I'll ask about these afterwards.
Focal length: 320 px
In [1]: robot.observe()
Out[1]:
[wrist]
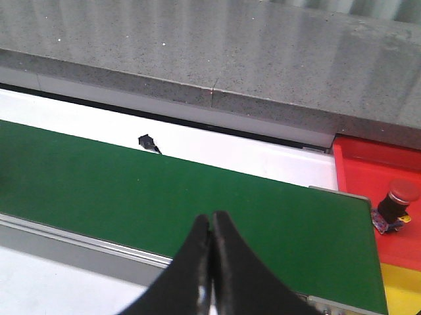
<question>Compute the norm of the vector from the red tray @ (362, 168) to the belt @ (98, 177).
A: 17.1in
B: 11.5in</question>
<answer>A</answer>
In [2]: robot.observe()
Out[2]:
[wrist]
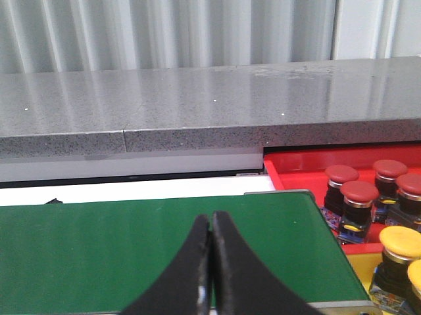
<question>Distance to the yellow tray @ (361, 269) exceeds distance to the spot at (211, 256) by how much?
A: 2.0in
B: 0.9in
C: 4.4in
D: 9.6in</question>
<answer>D</answer>
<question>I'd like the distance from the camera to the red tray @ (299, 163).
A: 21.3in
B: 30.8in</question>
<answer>A</answer>
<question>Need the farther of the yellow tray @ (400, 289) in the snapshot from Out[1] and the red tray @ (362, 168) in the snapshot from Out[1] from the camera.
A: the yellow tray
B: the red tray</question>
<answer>B</answer>
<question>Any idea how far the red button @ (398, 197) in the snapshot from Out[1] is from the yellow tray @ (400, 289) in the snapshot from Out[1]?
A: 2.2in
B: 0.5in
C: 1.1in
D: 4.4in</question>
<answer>D</answer>
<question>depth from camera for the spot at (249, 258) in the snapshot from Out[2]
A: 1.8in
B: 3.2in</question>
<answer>B</answer>
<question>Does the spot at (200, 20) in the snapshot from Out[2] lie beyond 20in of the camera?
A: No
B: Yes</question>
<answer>B</answer>
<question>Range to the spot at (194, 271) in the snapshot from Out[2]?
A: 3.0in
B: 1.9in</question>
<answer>A</answer>
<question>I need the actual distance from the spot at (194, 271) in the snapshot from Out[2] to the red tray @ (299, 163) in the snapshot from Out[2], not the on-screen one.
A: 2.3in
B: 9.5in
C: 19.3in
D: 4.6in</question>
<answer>C</answer>
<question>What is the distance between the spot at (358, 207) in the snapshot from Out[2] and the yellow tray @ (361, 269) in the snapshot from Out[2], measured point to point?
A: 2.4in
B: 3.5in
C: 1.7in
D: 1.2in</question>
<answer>A</answer>
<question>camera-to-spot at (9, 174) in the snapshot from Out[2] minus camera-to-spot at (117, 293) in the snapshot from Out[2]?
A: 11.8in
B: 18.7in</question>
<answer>A</answer>
